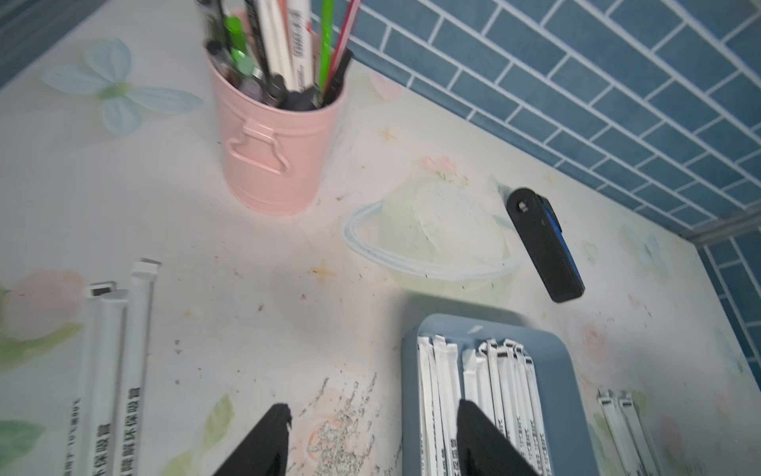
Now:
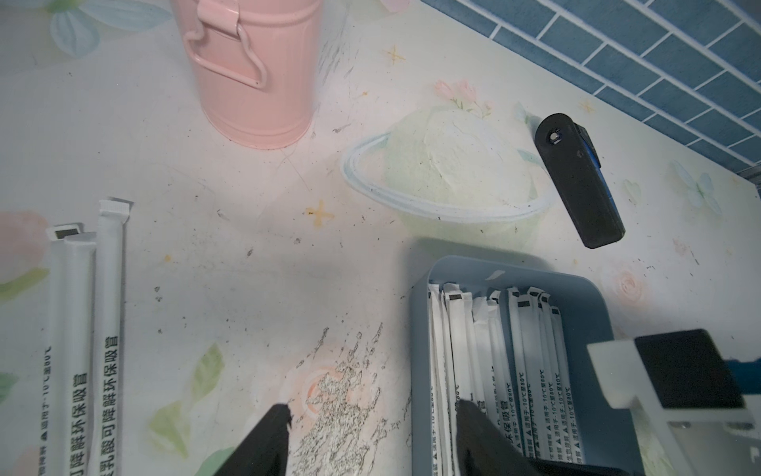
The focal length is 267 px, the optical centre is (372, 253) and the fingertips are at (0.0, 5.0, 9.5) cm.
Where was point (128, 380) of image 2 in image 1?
[146, 430]
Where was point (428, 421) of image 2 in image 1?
[418, 467]
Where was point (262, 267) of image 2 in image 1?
[271, 321]
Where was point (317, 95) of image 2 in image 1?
[323, 169]
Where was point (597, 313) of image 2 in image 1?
[564, 364]
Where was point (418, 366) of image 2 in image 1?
[409, 414]
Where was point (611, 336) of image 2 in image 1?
[575, 386]
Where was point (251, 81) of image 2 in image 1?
[276, 171]
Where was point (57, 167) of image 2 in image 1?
[98, 232]
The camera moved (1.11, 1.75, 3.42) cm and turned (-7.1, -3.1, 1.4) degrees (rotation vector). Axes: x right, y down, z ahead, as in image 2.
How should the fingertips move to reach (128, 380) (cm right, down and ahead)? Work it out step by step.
Match in image 1: (146, 430)
Lens distortion: small
Without the rotation = (146, 430) rotated by (7.1, 3.1, -1.4) degrees = (187, 384)
Parallax in x = 187 - 128 = 59 px
Pixels from centre = 187 - 372 = -185 px
Depth = (focal length · move right - pixels from centre · move ahead) / parallax = (267 · 1.11 - (-185) · 3.42) / 59 = (296.37 - (-632.7)) / 59 = 929.07 / 59 = 15.7 cm
Right of the camera ≈ -14.3 cm
Down from the camera ≈ 6.9 cm
Offset = (right, down, depth) - fingertips = (-14.3, 6.9, 15.7) - (0.0, 5.0, 9.5) = (-14.3, 1.9, 6.2) cm
Is that point where the fingertips would close? no
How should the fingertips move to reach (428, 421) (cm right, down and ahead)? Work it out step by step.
Match in image 1: (418, 467)
Lens distortion: small
Without the rotation = (418, 467) rotated by (7.1, 3.1, -1.4) degrees = (433, 418)
Parallax in x = 433 - 428 = 5 px, too small to triangulate
Depth by eye ≈ 18.6 cm
Right of the camera ≈ 4.0 cm
Down from the camera ≈ 10.9 cm
Offset = (right, down, depth) - fingertips = (4.0, 10.9, 18.6) - (0.0, 5.0, 9.5) = (4.0, 5.9, 9.1) cm
Is that point where the fingertips would close? no
